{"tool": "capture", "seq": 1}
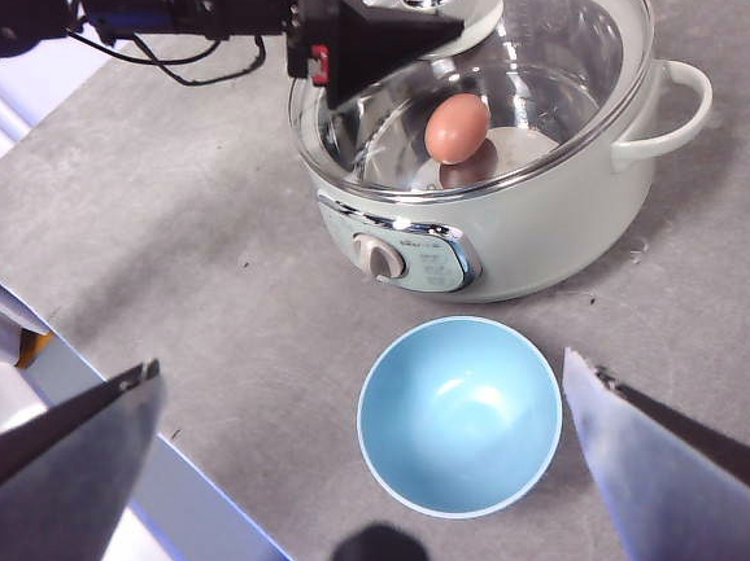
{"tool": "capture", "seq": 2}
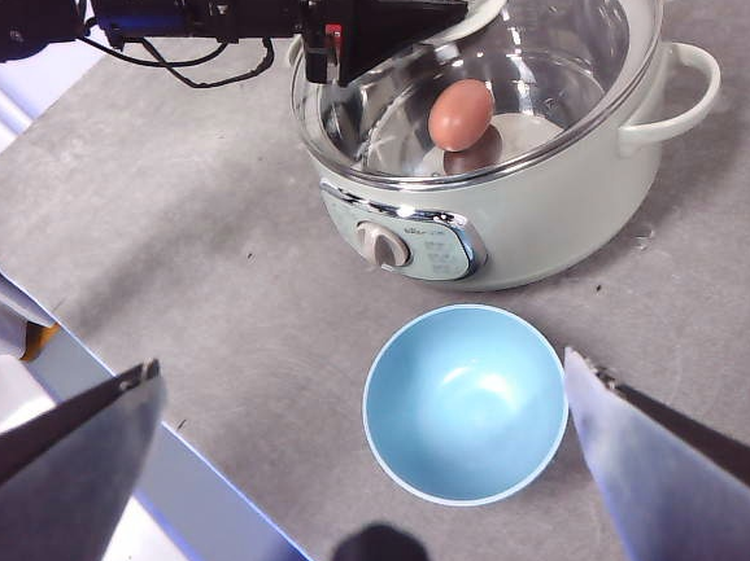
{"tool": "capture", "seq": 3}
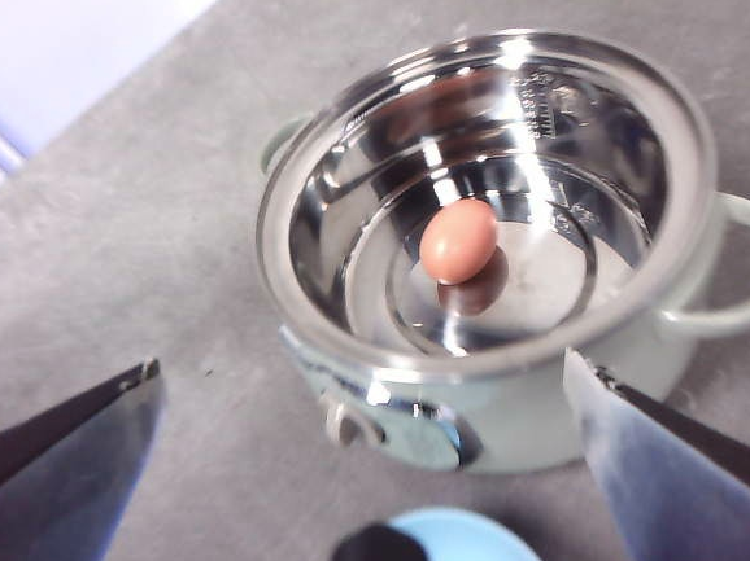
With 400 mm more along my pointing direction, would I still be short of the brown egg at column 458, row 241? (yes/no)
no

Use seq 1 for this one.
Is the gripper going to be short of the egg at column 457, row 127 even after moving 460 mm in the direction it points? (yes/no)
no

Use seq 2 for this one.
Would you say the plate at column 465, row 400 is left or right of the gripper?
right

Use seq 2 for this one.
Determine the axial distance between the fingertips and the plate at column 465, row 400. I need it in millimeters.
around 210 mm

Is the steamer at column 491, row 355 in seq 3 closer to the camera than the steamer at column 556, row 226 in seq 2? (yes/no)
yes

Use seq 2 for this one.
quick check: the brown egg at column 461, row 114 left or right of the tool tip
right

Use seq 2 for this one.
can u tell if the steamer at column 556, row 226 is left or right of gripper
right

